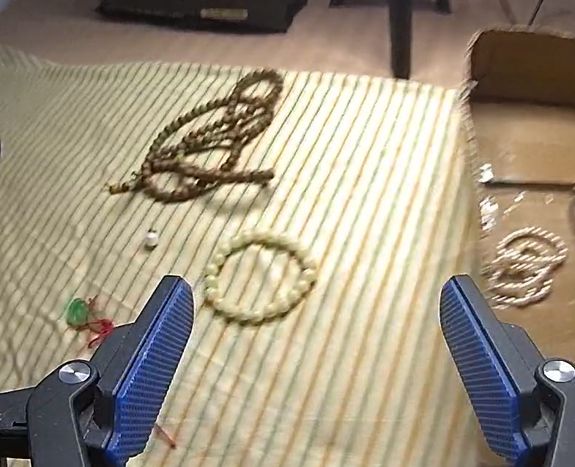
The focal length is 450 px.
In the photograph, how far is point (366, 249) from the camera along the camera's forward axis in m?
0.26

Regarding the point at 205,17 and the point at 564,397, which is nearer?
the point at 564,397

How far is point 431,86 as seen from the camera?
32.8 centimetres

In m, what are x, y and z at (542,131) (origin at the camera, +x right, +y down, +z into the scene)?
(0.179, -0.067, 0.275)

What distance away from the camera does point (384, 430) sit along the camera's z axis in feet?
0.68

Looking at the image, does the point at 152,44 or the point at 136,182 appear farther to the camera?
the point at 152,44

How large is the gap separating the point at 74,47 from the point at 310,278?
0.36 m

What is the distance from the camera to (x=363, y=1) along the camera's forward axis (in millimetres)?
396

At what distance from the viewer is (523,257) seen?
0.23 meters

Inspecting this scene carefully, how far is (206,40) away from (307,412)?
328 mm

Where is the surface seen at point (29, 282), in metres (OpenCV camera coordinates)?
(-0.176, 0.039, 0.272)

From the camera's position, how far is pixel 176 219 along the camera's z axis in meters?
0.28

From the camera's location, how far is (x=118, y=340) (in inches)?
3.63

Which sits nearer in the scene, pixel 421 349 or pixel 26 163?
pixel 421 349

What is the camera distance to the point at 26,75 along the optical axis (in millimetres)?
389

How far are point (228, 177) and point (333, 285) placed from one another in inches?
3.89

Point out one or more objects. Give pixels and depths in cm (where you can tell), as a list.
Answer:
- cream bead strand (525,268)
- small white bead (150,240): 27.5 cm
- long brown bead necklace (206,148)
- pale bead bracelet (261,279)

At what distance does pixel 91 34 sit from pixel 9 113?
0.418ft
